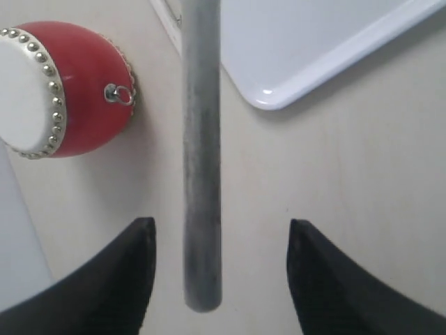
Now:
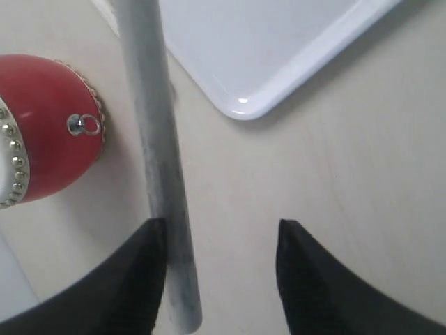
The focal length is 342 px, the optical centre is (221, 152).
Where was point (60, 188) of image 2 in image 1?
[87, 150]
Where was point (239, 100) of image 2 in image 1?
[263, 91]
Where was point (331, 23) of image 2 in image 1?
[359, 29]
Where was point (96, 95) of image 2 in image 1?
[131, 70]
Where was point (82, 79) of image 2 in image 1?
[121, 54]
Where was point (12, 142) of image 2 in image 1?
[55, 99]
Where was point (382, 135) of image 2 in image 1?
[392, 139]
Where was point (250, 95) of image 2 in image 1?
[275, 87]
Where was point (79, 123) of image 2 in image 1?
[115, 92]
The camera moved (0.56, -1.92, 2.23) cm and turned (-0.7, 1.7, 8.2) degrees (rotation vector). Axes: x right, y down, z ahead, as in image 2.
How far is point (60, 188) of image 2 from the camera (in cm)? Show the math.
Same point in image 1: (87, 150)
Lens distortion: small
Without the rotation = (87, 150) rotated by (0.7, -1.7, -8.2) degrees = (76, 166)
Shift in y = 166 - 188 = -22 px
Pixels from centre = 166 - 152 = 14 px
Depth = (focal length * move down - pixels from centre * move ahead) / shift = (342 * (-1.92) - 14 * 2.23) / (-22) = (-656.64 - 31.22) / (-22) = -687.86 / (-22) = 31.3 cm
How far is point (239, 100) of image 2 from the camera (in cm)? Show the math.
Same point in image 1: (263, 91)
Lens distortion: small
Without the rotation = (263, 91) rotated by (0.7, -1.7, -8.2) degrees = (243, 82)
Shift in y = 82 - 100 = -18 px
Pixels from centre = 82 - 152 = -70 px
Depth = (focal length * move down - pixels from centre * move ahead) / shift = (342 * (-1.92) - (-70) * 2.23) / (-18) = (-656.64 - (-156.1)) / (-18) = -500.54 / (-18) = 27.8 cm
